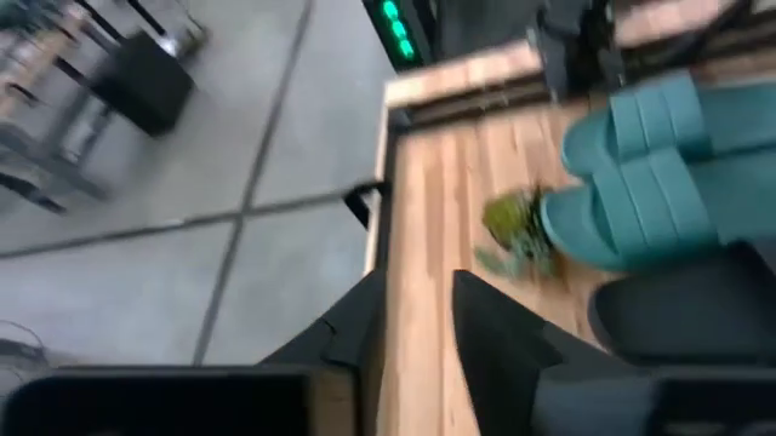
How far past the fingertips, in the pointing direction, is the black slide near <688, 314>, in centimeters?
about 18.2 cm
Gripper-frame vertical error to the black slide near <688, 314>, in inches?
down: 5.0 in
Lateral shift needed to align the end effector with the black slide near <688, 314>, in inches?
right: 9.3 in
